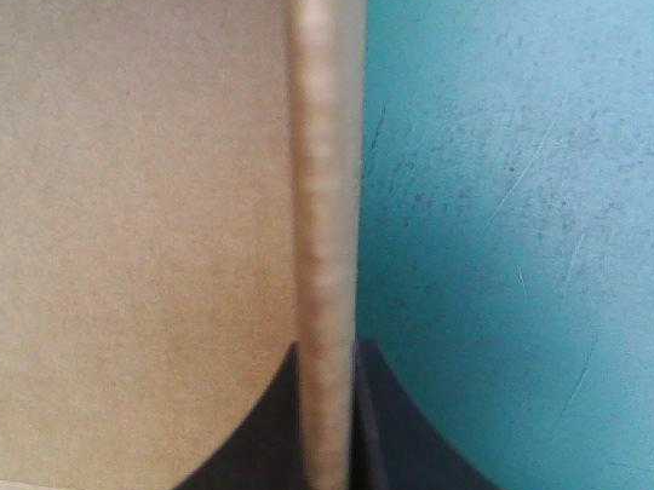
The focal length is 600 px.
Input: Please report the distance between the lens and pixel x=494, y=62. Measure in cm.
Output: ~32.3 cm
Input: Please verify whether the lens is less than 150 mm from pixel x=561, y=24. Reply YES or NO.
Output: NO
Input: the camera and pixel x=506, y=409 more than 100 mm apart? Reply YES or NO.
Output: YES
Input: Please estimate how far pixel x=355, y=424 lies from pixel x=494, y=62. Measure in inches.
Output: ~10.9 in
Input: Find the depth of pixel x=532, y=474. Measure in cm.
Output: ~30.1 cm
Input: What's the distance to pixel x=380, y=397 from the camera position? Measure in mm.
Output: ~96 mm
